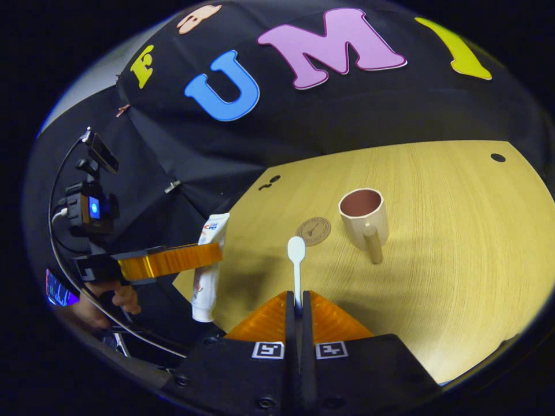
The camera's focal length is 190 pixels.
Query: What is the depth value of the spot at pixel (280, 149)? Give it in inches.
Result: I'd say 30.7 inches.
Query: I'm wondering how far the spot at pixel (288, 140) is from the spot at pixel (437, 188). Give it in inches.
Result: About 22.9 inches apart.
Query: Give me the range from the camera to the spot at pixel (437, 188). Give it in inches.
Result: The depth is 12.1 inches.
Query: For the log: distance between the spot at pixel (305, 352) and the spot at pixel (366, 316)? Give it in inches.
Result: About 8.5 inches, straight-line.
